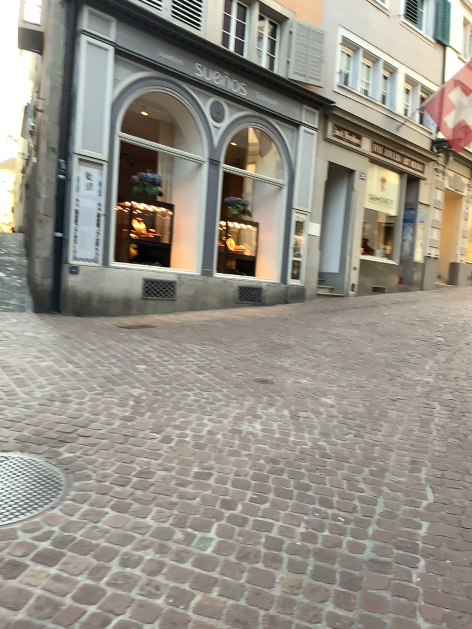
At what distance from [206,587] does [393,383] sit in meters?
3.35

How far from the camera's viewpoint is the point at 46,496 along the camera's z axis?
2.38 metres

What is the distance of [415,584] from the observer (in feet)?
6.66

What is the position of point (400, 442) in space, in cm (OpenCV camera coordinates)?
(108, 88, 344)

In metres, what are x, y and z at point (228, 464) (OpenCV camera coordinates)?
(-0.04, 0.86, 2.89)

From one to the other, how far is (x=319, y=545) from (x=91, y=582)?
3.09ft

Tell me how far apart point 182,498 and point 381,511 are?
3.17 ft

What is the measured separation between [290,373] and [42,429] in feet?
7.94

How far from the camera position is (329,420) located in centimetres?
374

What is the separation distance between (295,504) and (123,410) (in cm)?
142

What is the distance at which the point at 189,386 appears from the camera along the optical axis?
4188 millimetres

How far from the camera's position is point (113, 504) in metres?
2.38

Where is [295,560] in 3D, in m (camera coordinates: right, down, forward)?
(0.24, 1.01, 2.11)

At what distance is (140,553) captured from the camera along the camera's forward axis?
6.72 feet

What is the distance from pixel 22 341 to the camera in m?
4.93

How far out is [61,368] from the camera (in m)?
4.23

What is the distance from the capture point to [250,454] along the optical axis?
3.04 meters
